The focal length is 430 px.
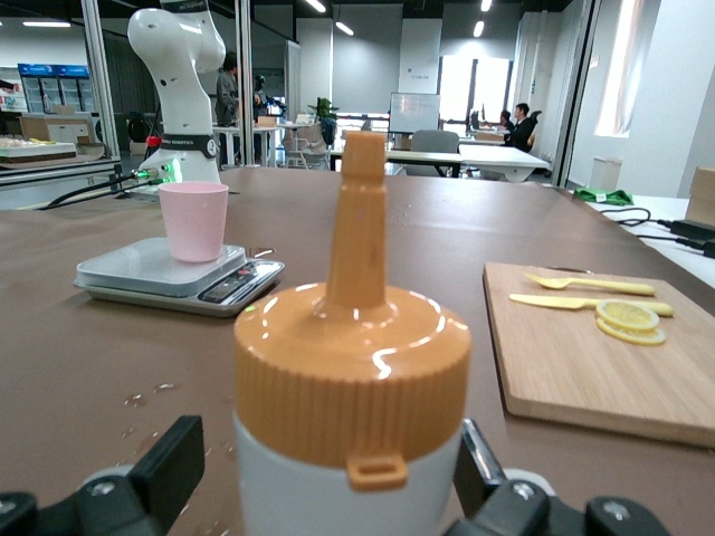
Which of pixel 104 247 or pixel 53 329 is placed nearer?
pixel 53 329

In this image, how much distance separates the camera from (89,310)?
453 mm

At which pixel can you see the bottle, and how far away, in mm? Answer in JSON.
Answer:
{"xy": [353, 379], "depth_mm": 79}

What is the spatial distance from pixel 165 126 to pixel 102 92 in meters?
0.987

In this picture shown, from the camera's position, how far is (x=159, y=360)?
0.371 meters

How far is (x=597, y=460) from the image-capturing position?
0.281 m

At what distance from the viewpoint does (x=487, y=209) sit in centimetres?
108.0

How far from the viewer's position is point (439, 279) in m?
0.590

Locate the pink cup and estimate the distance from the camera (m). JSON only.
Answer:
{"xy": [193, 219], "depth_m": 0.471}

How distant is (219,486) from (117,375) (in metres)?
0.155

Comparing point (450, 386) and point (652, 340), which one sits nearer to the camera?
point (450, 386)

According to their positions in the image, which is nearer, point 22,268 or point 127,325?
point 127,325

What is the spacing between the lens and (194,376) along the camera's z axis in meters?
0.350

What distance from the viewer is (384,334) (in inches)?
3.43

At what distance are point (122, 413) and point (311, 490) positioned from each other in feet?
0.902

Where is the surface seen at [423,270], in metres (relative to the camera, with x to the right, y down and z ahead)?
(0.091, 0.001, 0.622)

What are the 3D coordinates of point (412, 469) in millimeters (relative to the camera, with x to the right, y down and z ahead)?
(11, 41, 87)

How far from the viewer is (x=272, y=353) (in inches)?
3.29

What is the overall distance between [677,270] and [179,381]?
0.733 m
